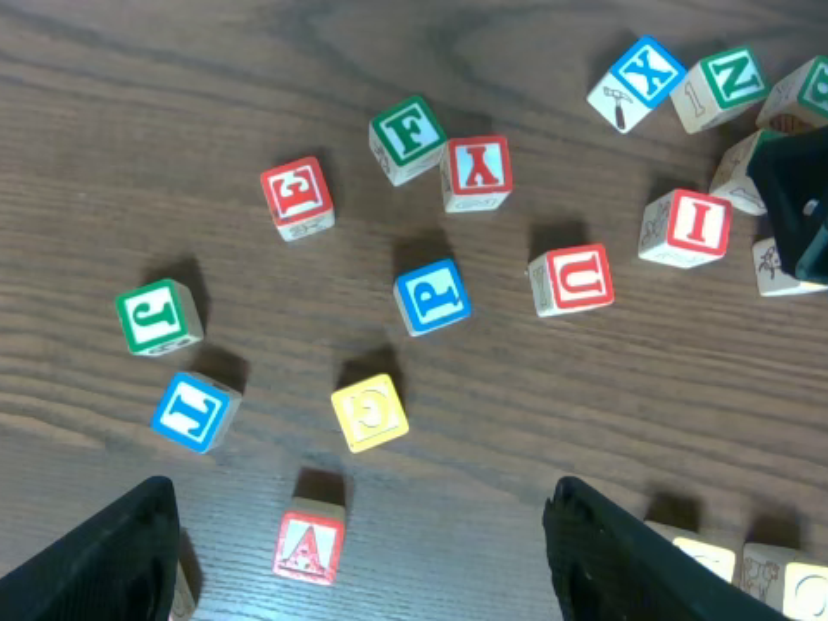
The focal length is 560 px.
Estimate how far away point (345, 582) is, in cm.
28.8
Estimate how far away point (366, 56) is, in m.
0.32
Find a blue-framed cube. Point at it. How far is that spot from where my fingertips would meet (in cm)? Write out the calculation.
Where the fingertips would meet: at (351, 510), depth: about 9.5 cm
Blue-framed cube: at (190, 411), depth: about 26.7 cm
Forward = object depth - fingertip depth = 26.7 - 9.5 = 17.2 cm
Right of the fingertips: about -7.9 cm
Down from the fingertips: about 1.4 cm
Total distance = sqrt(forward^2 + right^2 + down^2) = sqrt(17.2^2 + (-7.9)^2 + 1.4^2) = 19.0 cm
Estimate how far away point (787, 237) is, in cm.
22.4
